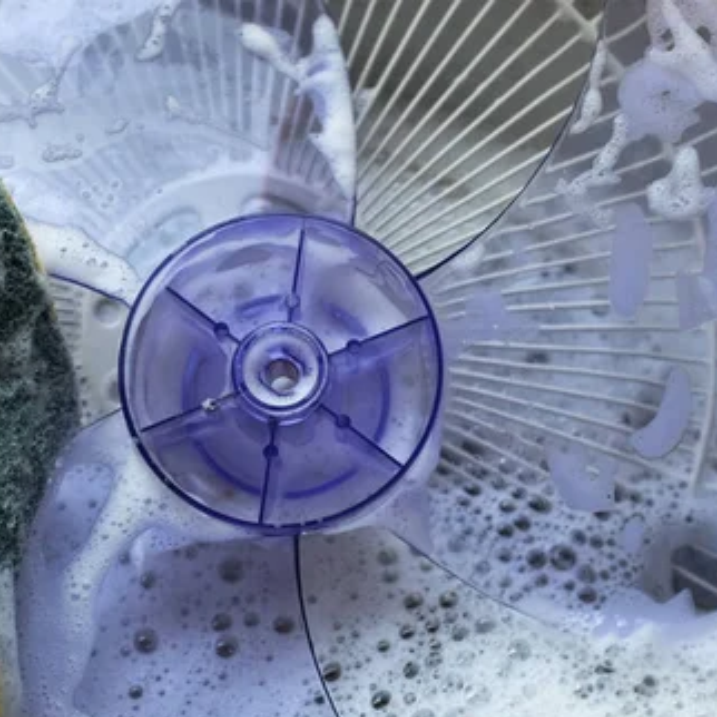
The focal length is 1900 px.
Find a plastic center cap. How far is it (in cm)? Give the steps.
Position in the image: (281, 372)
Opposite edges: (121, 372), (442, 372)
Size in the image = 442 - 121 = 321 px
Real size: about 8.8 cm
Distance = focal length * real size / size in the image = 1900 * 8.8 / 321 = 52.1 cm
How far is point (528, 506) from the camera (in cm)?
54.5
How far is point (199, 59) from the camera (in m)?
0.549
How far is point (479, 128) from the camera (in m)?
0.601
